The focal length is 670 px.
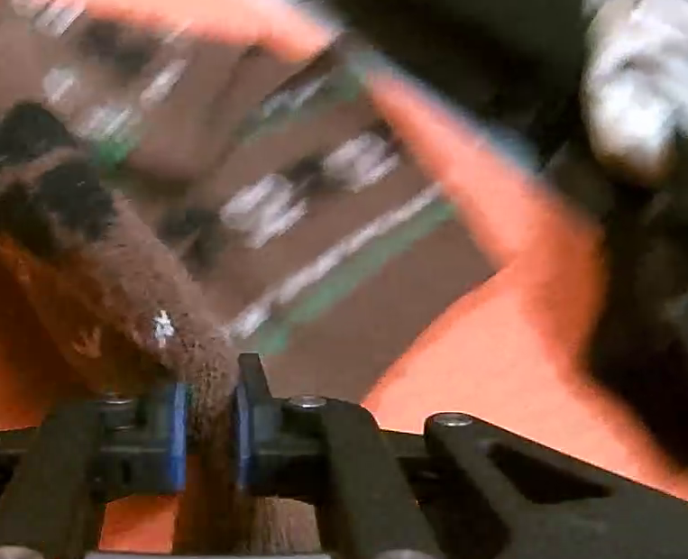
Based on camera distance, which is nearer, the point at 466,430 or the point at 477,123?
the point at 466,430

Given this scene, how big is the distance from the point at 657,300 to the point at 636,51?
0.232 m

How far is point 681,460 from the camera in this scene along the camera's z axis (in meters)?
0.443

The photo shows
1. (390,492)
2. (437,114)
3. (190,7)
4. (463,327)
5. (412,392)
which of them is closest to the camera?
(390,492)

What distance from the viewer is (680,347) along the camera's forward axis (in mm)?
395

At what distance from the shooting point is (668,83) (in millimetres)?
512

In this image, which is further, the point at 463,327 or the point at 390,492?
the point at 463,327

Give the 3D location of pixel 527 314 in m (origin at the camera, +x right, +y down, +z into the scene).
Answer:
(0.128, 0.025, 0.454)

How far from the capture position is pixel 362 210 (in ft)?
1.274

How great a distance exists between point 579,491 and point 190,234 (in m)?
0.263

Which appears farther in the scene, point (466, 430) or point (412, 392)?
point (412, 392)

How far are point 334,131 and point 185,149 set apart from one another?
0.351 ft

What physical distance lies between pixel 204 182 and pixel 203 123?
0.042m

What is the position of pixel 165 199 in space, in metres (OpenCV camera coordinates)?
(-0.087, -0.039, 0.319)

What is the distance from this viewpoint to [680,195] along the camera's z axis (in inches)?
15.34

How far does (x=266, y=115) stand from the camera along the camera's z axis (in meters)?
0.387

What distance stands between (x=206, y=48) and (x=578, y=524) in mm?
385

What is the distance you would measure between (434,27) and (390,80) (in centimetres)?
5.9

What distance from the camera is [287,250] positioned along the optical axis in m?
0.344

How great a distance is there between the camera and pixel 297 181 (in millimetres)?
372

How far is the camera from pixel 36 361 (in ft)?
0.819

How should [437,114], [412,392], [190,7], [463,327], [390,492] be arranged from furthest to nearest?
1. [437,114]
2. [190,7]
3. [463,327]
4. [412,392]
5. [390,492]

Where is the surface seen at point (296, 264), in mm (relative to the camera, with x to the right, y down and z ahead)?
(-24, -8, 343)
